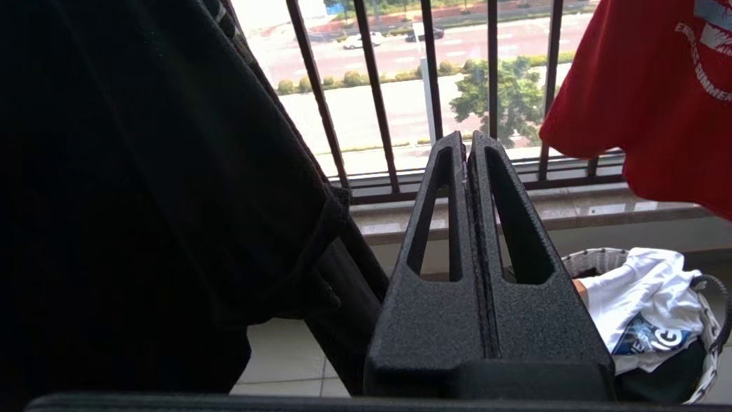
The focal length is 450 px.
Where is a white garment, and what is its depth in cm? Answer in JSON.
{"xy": [644, 306], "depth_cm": 90.5}
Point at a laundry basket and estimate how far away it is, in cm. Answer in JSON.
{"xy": [607, 259], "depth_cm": 101.7}
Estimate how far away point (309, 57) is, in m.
1.01
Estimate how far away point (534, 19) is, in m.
0.96
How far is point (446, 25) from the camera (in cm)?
96.8
